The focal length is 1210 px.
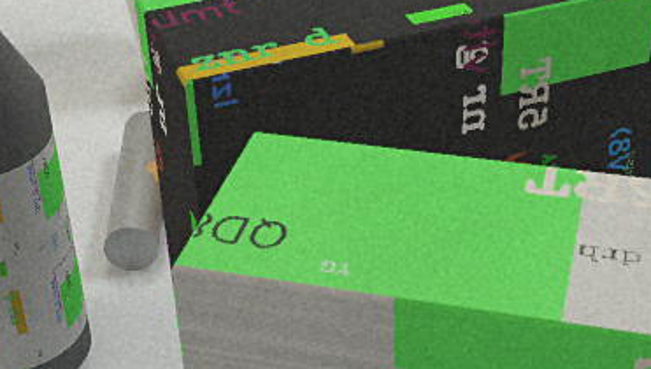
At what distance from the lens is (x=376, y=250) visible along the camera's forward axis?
0.257m

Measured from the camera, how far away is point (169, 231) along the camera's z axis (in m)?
0.420

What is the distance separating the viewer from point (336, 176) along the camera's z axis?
0.921 feet

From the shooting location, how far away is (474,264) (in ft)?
0.826

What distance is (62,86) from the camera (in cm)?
75.9

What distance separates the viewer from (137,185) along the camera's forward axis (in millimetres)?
618

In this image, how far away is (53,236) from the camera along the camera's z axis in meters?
0.505
